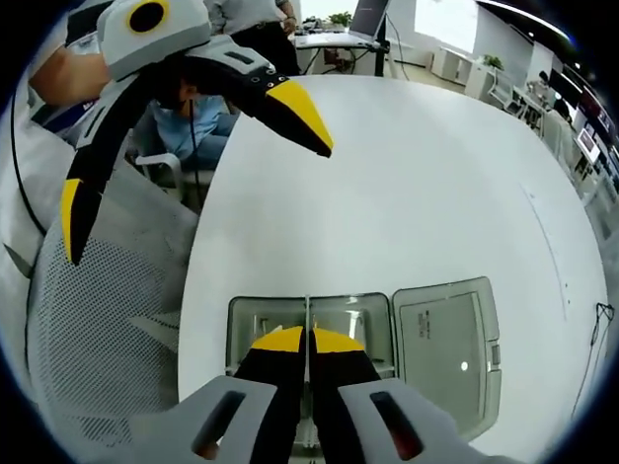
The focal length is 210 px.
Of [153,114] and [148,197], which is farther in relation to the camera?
[153,114]

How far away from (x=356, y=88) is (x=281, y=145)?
306mm

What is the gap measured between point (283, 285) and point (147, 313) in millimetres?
159

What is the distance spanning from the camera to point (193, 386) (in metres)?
0.137

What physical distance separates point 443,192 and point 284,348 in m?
0.271

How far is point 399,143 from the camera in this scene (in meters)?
0.294

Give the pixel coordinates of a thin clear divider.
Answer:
(307,311)

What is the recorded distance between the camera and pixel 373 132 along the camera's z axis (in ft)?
1.020

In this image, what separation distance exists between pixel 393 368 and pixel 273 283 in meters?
0.129

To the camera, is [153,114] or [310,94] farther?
[153,114]

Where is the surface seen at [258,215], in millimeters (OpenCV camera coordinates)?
(-59, -19, 234)

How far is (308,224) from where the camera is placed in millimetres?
224

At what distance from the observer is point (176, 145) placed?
2.390ft

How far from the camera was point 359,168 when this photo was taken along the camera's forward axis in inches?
10.45

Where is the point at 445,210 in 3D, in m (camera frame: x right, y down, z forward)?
(0.172, -0.028, 0.223)

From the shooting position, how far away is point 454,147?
0.294m

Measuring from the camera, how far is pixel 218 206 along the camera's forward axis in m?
0.246

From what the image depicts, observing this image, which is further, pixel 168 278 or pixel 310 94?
pixel 310 94
